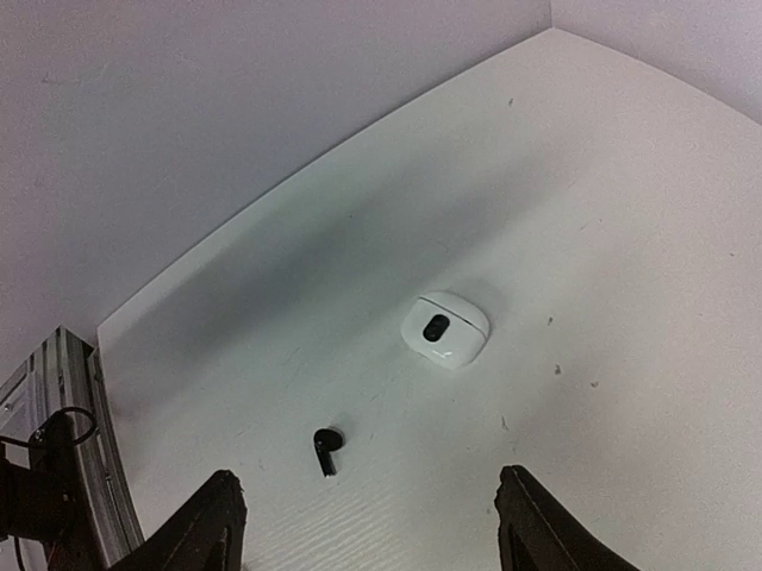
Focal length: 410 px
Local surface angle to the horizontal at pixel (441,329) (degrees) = 9
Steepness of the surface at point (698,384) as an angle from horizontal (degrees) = 0
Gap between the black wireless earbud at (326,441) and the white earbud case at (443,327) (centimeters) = 7.1
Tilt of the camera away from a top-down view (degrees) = 36
